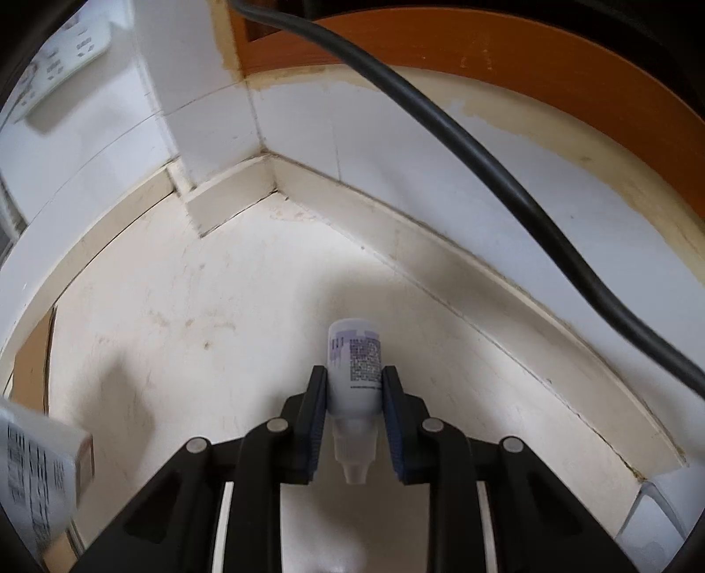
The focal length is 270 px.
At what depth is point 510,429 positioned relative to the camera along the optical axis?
10.4 cm

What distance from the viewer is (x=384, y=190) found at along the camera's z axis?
0.14 m

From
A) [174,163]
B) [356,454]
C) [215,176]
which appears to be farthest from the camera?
[174,163]

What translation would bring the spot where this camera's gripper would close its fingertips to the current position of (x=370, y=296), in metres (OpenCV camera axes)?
(0.009, -0.040, 0.028)

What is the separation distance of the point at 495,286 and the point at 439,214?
0.04 m

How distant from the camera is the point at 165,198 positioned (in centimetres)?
27.5

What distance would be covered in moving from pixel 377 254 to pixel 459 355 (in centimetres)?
8.3

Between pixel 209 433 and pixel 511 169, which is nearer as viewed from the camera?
pixel 511 169

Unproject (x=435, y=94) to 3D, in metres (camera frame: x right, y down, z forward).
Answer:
(0.030, -0.076, 0.073)

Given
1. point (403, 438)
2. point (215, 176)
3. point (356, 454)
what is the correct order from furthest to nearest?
point (215, 176)
point (356, 454)
point (403, 438)

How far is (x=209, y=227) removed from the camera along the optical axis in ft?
0.70

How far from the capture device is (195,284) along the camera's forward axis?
0.18m

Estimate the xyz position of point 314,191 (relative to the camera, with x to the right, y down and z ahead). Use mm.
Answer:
(-30, -84, 192)

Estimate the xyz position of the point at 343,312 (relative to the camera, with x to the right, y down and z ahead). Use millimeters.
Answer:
(-6, 6, 152)

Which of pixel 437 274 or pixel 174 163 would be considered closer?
pixel 437 274

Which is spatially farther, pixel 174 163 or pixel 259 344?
pixel 174 163

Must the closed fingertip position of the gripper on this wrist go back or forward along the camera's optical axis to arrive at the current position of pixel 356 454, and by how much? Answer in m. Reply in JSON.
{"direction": "back", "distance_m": 0.034}

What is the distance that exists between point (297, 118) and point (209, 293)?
0.14m

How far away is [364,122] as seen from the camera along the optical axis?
0.371 ft

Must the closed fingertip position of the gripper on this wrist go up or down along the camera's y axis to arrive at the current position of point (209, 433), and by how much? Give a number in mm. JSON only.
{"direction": "down", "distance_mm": 32}

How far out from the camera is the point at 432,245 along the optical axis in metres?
0.13

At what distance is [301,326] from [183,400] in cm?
8.5

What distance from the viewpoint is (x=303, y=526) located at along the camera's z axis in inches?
3.41

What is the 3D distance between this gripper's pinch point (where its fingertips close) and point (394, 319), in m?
0.04

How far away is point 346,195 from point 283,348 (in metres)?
0.10

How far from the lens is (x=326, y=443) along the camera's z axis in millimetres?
110

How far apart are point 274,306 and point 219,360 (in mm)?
47
